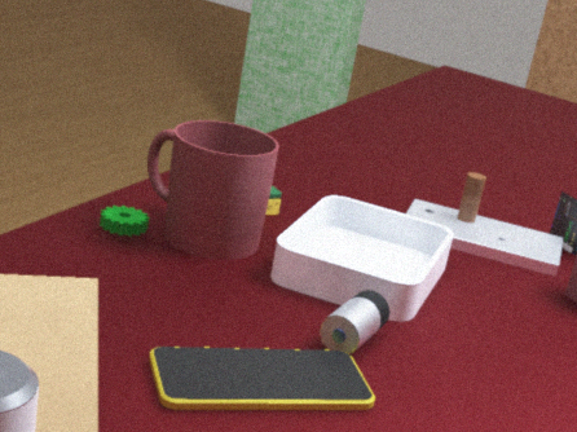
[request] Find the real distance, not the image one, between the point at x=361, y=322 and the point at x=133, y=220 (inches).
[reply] 10.1 inches.
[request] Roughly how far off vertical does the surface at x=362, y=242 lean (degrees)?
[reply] 89°.
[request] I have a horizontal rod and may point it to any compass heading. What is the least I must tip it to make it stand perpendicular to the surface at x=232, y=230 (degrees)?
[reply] 3°.
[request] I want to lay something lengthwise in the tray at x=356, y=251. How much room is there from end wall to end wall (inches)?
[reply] 5.9 inches.
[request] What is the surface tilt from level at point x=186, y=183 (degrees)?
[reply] 89°.
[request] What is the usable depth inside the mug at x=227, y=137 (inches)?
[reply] 3.6 inches.
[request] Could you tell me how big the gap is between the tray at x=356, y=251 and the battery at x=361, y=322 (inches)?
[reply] 0.9 inches.
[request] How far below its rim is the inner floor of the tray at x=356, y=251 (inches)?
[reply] 1.2 inches.
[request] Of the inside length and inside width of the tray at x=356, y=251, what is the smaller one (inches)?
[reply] 4.7 inches.
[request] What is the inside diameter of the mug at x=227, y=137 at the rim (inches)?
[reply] 3.4 inches.
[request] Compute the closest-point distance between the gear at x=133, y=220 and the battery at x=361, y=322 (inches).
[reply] 8.3 inches.
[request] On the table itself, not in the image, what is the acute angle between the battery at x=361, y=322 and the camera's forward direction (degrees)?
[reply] 24°.
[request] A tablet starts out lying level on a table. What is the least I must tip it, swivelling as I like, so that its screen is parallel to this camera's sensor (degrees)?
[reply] 69°.
